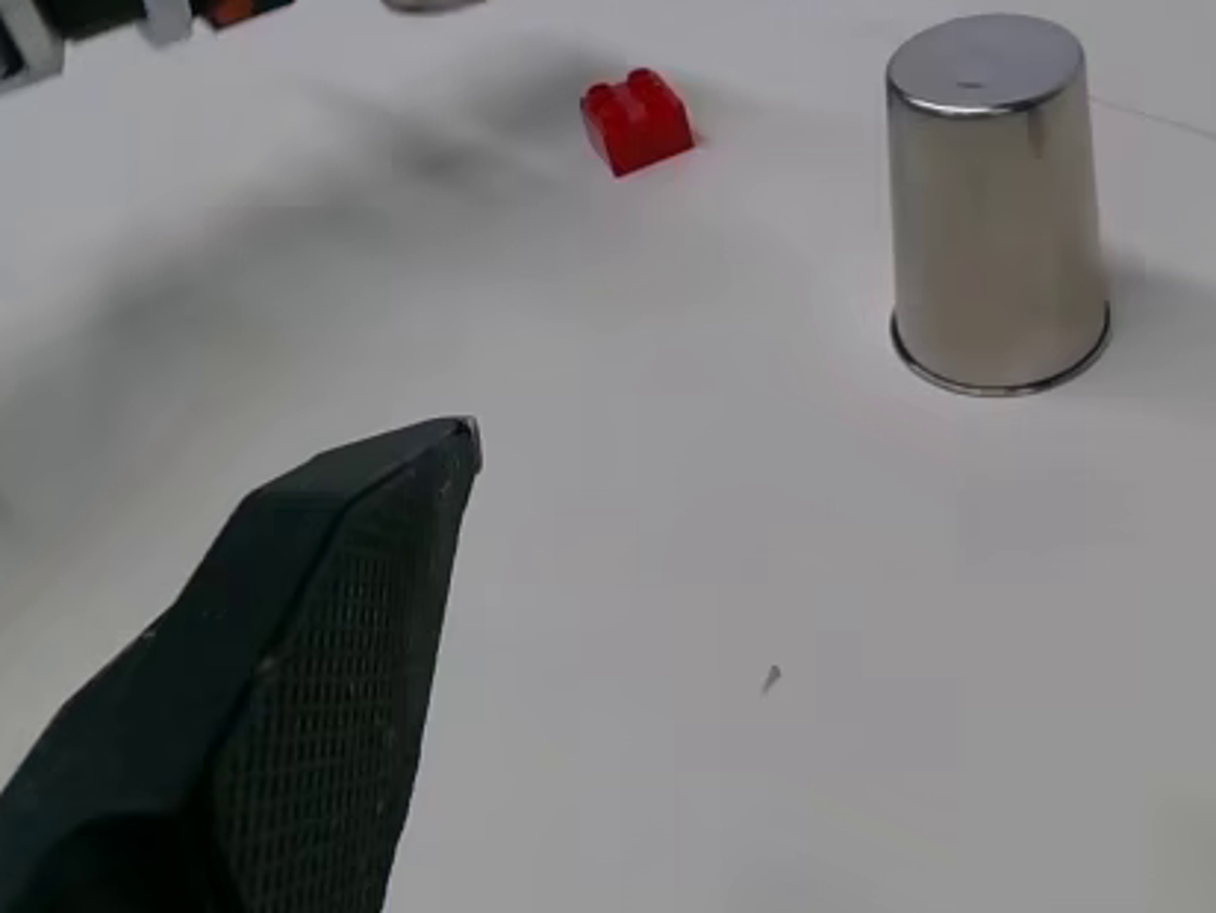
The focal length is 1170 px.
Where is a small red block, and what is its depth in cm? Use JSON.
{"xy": [634, 119], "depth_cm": 40.3}
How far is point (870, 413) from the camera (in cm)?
30.1
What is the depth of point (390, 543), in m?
0.081
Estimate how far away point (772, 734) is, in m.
0.236
